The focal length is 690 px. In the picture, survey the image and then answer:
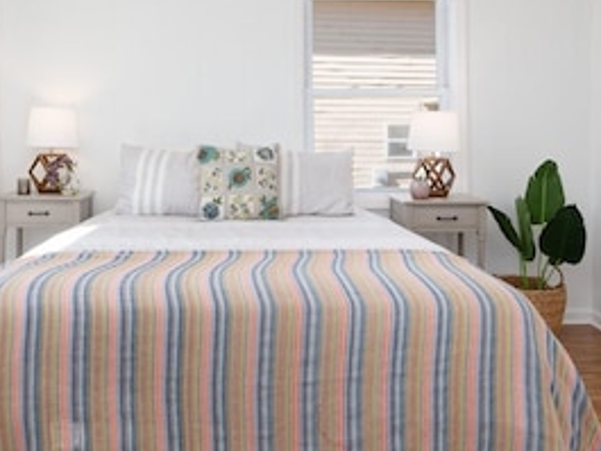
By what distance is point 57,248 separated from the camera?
2.44 meters

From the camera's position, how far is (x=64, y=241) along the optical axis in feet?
8.54

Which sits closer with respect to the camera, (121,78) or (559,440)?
(559,440)

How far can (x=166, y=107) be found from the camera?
4035 millimetres

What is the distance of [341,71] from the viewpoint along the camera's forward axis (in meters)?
4.22

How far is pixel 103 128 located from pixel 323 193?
4.72 feet

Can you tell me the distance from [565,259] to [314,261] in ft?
7.08

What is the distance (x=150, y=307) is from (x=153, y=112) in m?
2.40

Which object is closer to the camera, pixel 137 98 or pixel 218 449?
pixel 218 449

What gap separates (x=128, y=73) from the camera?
3.99 metres

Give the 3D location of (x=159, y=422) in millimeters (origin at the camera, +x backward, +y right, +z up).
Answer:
(-1856, -378, -510)

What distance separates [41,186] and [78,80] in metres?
0.69

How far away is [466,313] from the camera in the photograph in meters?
1.93

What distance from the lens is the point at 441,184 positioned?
4.07 metres

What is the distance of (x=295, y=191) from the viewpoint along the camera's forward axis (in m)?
3.56

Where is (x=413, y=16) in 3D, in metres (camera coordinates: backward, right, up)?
(-4.24, 0.70, 1.32)

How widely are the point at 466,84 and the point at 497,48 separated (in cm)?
30

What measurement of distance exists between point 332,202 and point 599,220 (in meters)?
1.74

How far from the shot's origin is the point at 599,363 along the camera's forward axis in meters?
3.65

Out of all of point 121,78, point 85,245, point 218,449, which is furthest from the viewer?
point 121,78

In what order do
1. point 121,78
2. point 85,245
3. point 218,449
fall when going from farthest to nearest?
point 121,78
point 85,245
point 218,449

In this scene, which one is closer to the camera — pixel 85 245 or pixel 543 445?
pixel 543 445

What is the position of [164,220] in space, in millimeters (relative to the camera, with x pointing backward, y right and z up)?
(-3292, -667, 32)
